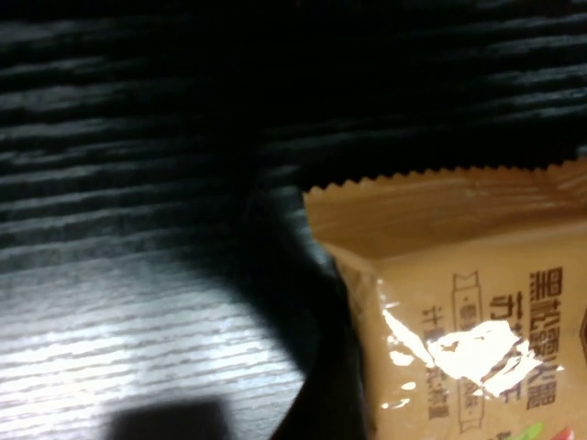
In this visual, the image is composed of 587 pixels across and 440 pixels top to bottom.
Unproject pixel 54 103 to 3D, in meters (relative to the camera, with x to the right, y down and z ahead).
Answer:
(-0.040, -0.021, 0.095)

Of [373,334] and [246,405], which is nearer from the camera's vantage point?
[373,334]

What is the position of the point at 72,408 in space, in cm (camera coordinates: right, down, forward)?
(-4.6, 3.8, 11.8)

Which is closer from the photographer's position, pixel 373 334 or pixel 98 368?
pixel 373 334

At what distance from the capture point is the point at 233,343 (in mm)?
118

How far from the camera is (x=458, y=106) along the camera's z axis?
106 mm

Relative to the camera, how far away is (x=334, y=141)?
4.10 inches

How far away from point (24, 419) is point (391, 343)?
79 millimetres

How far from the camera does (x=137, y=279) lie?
0.11 metres

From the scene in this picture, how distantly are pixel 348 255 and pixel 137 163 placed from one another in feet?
0.14

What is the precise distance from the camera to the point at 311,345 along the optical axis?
0.398 feet

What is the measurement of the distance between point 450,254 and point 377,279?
0.044ft

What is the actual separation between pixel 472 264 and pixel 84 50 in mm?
73

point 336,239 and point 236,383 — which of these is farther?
point 236,383

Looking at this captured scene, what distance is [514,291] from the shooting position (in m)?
0.10

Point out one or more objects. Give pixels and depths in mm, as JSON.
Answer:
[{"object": "packet", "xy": [459, 276], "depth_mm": 94}]

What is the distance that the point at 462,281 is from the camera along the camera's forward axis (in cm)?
9.4

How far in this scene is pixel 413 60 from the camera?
0.10 m
